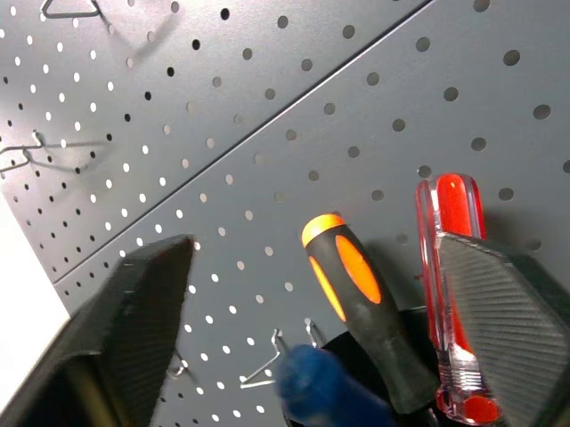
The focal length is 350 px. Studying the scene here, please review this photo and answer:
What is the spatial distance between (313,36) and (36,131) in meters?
0.274

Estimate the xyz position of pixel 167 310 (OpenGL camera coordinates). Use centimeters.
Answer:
(-2.7, -2.2, -8.1)

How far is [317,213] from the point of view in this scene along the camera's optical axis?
22.2 cm

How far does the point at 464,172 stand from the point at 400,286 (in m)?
0.075

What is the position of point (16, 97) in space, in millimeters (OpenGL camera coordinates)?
(-244, 109, -319)

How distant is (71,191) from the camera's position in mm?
322

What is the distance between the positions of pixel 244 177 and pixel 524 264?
18.6 centimetres

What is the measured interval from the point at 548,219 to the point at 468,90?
7.4 centimetres

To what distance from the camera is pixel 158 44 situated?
0.240 metres

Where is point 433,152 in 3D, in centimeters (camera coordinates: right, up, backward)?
(7.9, 3.3, -18.3)

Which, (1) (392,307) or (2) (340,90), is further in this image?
(2) (340,90)

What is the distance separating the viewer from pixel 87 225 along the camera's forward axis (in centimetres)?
32.6

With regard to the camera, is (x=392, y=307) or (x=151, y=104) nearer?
(x=392, y=307)

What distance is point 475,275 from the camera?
0.084 metres

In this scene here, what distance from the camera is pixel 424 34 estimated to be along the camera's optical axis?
17.1cm

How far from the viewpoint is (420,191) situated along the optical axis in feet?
0.508

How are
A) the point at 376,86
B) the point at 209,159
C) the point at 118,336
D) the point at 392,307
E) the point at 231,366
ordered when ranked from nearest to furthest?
the point at 118,336
the point at 392,307
the point at 376,86
the point at 209,159
the point at 231,366

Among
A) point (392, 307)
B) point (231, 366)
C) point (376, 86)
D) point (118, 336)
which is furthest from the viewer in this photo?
point (231, 366)

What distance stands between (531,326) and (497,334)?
0.012 metres

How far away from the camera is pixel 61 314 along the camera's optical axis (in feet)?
1.261

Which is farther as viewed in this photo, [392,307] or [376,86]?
[376,86]

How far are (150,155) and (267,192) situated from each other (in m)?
0.103

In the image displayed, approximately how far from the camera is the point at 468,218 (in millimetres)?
139
